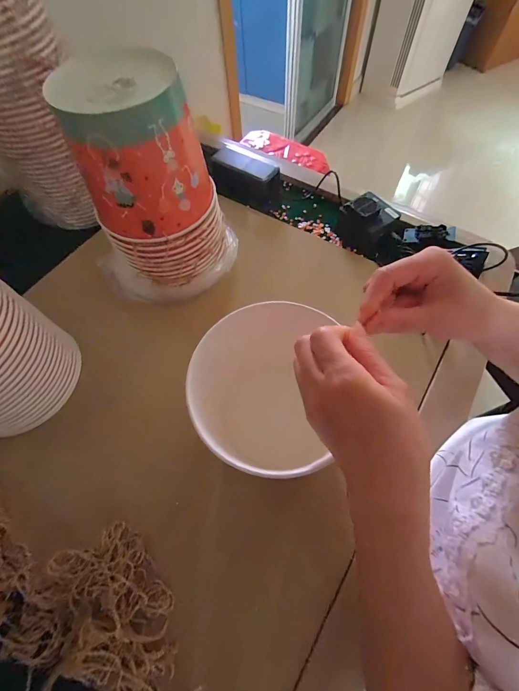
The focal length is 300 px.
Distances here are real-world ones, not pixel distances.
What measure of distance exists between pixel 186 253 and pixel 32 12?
1.045 ft

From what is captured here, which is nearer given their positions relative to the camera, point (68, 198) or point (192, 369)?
point (192, 369)

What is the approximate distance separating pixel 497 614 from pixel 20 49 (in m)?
0.706

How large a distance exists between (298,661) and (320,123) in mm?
2663

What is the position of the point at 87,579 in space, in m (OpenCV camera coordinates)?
(-0.170, 0.232, 0.299)

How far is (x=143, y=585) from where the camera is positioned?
0.300 metres

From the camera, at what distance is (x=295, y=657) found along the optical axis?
327 millimetres

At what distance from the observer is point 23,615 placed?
30.8 cm

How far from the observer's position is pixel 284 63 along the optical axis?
192.9cm

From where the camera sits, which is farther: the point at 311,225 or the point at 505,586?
the point at 311,225

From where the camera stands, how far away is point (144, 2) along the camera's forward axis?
3.454 feet

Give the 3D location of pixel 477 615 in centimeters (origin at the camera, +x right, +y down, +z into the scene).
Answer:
(14.8, 18.4, 20.7)

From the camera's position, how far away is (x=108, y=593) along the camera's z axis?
0.959 feet

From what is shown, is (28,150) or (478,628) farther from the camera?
(28,150)

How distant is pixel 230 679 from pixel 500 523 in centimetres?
29.3

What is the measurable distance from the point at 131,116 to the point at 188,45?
1.325 m

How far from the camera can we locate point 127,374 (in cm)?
54.4

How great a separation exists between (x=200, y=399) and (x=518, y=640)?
258 millimetres

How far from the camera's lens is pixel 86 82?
30.6 cm

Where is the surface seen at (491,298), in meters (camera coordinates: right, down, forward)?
(0.183, -0.037, 0.239)

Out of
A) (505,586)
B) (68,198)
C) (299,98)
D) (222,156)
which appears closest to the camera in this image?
(505,586)

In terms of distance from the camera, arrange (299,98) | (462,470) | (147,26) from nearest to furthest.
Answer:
(462,470) → (147,26) → (299,98)

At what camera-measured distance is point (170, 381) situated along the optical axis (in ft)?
1.883
